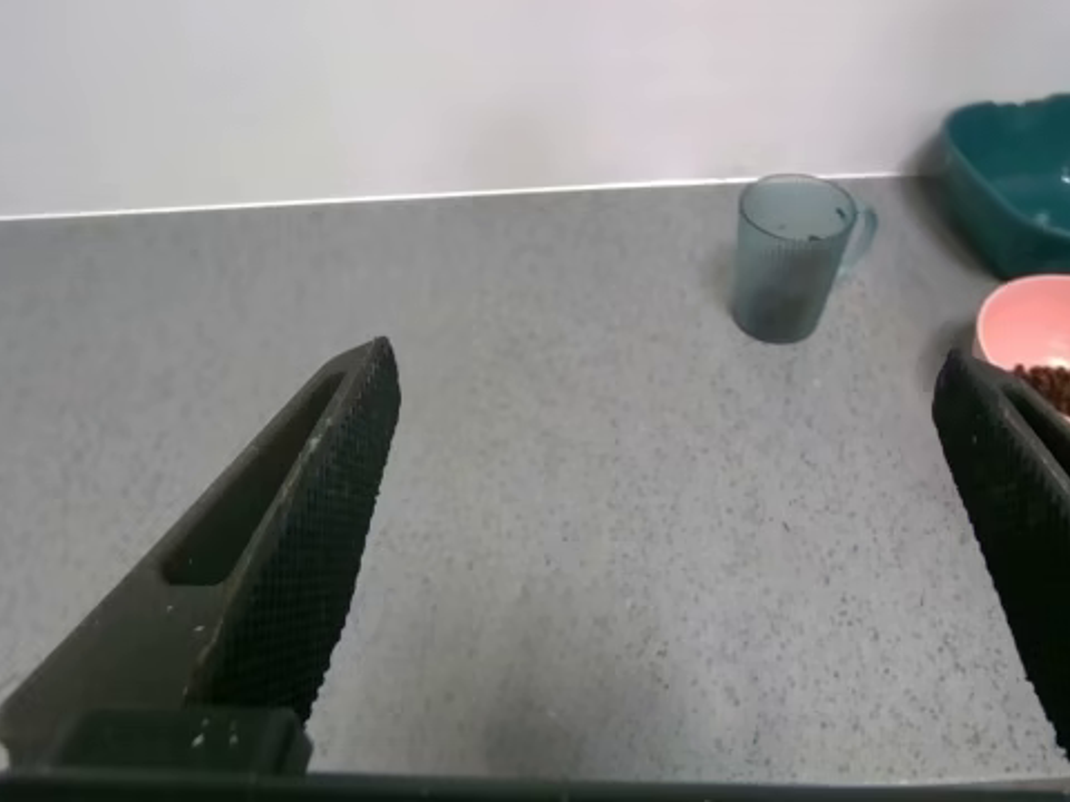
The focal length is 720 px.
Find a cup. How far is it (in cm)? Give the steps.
Position in the image: (801, 212)
Endpoints: (738, 322), (828, 184)
Size in pixels = √((828 − 738)² + (322 − 184)²) = 165 px
True size ≈ 12.3 cm
Depth = focal length × true size ÷ size in pixels = 720 × 12.3 ÷ 165 = 53.7 cm
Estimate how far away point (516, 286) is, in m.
0.635
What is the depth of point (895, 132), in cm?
69.2
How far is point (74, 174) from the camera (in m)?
0.694
